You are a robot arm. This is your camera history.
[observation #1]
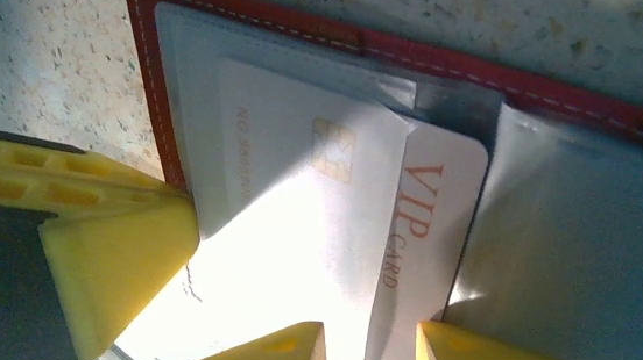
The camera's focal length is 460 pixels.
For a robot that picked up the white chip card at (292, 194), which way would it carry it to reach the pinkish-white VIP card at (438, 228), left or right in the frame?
Right.
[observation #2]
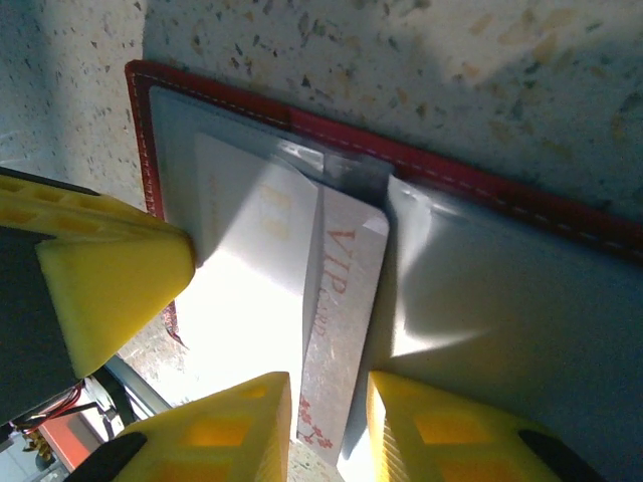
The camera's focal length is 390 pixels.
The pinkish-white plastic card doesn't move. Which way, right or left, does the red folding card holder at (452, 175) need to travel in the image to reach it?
Left.
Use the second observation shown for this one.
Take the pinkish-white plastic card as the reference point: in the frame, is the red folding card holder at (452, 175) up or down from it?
Up.
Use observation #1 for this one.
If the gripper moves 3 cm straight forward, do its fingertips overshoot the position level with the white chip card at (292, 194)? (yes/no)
Yes.
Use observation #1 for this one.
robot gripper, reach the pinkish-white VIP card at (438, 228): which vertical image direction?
Up.
